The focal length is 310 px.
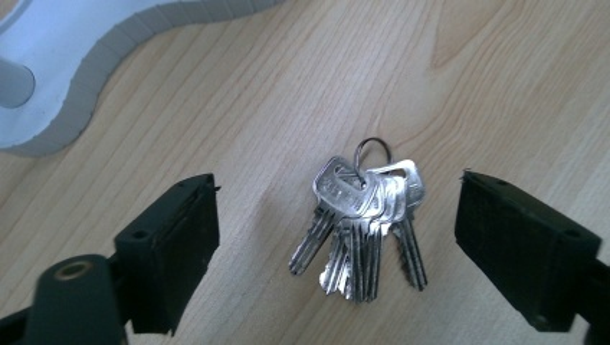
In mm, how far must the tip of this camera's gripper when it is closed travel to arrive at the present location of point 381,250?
36

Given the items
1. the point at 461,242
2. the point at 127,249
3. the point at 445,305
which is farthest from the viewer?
the point at 445,305

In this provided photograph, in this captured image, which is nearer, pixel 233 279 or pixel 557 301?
pixel 557 301

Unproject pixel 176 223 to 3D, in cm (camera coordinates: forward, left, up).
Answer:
(7.2, 3.0, -1.2)

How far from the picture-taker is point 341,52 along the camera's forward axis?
14.1cm

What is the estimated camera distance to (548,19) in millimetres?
135

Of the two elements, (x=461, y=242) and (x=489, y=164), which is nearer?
(x=461, y=242)

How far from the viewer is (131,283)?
65 millimetres

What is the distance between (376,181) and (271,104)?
0.06 m

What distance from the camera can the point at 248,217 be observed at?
0.14m

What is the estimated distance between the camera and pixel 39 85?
0.450 feet

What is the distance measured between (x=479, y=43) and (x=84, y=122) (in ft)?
0.60

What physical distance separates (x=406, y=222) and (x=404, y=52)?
75 millimetres

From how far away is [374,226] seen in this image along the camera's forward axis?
12.6cm

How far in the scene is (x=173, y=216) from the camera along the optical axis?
2.84 inches

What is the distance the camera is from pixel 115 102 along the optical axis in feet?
0.48

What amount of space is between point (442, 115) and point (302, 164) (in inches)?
2.50

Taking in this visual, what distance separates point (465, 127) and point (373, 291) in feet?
0.26

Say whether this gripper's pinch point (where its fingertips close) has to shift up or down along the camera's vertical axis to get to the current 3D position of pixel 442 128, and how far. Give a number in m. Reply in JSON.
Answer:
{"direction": "up", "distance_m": 0.026}

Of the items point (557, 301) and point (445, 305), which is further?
point (445, 305)

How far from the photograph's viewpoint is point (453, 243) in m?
0.13

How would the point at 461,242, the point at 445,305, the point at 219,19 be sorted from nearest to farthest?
the point at 461,242, the point at 445,305, the point at 219,19

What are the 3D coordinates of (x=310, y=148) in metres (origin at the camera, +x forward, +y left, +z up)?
(0.137, -0.002, 0.010)

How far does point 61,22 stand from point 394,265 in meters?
0.18

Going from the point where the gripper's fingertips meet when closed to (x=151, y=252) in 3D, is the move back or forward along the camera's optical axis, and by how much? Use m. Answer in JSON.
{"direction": "back", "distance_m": 0.051}

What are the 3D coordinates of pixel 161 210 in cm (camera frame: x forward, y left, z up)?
(7.3, 3.4, -0.9)

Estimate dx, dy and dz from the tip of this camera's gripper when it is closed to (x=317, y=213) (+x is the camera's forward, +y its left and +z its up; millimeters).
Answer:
(18, 5, -10)
